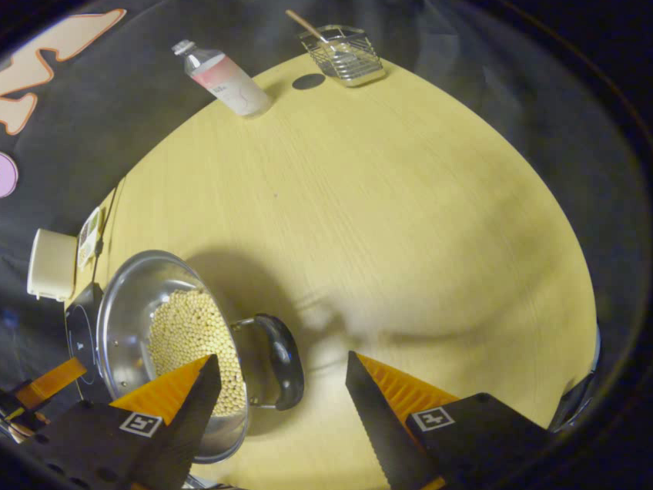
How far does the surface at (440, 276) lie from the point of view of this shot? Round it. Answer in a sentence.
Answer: By my estimate, the surface at (440, 276) is 19 centimeters from the camera.
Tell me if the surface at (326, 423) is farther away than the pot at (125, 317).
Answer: no
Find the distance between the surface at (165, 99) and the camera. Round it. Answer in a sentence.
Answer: The distance between the lens and the surface at (165, 99) is 32 centimeters.
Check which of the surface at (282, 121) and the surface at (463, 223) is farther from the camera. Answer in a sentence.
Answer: Comparing the surface at (463, 223) and the surface at (282, 121), the more distant object is the surface at (282, 121).
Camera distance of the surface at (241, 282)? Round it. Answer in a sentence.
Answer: The surface at (241, 282) sits 25 centimeters from the camera.
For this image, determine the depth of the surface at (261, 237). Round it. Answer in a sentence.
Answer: Seen from the camera, the surface at (261, 237) lies at a depth of 25 centimeters.
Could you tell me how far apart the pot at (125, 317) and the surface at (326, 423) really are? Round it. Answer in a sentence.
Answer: From the pot at (125, 317) to the surface at (326, 423) it is 30 centimeters.
